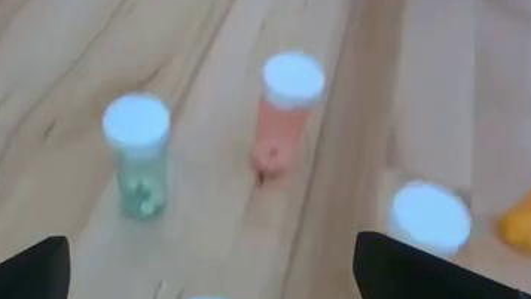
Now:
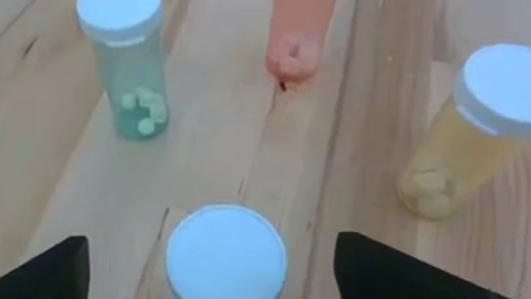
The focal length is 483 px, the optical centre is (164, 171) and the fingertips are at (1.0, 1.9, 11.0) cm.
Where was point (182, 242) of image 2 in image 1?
out of view
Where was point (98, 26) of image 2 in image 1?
[119, 139]
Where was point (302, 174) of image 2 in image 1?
[272, 257]
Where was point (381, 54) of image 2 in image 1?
[344, 154]
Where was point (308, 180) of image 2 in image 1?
[277, 263]
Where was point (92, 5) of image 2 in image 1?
[115, 123]
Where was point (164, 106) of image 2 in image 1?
[162, 192]
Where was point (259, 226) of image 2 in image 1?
out of view
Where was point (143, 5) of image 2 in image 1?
[154, 127]
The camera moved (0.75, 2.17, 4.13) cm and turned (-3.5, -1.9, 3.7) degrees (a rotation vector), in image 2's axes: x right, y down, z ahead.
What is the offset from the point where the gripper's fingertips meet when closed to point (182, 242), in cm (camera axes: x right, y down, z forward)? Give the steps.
In image 1: out of view, so can't triangulate
Depth ≈ 10.6 cm
Right of the camera = (x − centre x) × depth ÷ focal length = (182 − 164) × 10.6 ÷ 483 = 0.4 cm
Down from the camera = (y − centre y) × depth ÷ focal length = (242 − 171) × 10.6 ÷ 483 = 1.6 cm
Offset = (right, down, depth) − fingertips = (0.4, 1.6, 10.6) − (1.0, 1.9, 11.0) = (-0.6, -0.3, -0.4) cm
Between the fingers? yes
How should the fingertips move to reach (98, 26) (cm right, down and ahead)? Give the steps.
In image 1: (119, 139)
Lens distortion: small
Corrected for the turn = (119, 139) rotated by (3.5, 1.9, -3.7) degrees = (132, 112)
Disparity in y = 112 − 26 = 86 px
Pixels from centre = 112 − 171 = -59 px
Depth = (focal length × move down − pixels from centre × move ahead) ÷ disparity = (483 × 2.17 − (-59) × 4.13) ÷ 86 = (1048.11 − (-243.67)) ÷ 86 = 1291.78 ÷ 86 = 15.0 cm
Right of the camera = (x − centre x) × depth ÷ focal length = (98 − 164) × 15.0 ÷ 483 = -2.0 cm
Down from the camera = (y − centre y) × depth ÷ focal length = (26 − 171) × 15.0 ÷ 483 = -4.5 cm
Offset = (right, down, depth) − fingertips = (-2.0, -4.5, 15.0) − (1.0, 1.9, 11.0) = (-3.0, -6.4, 4.0) cm
Between the fingers? no
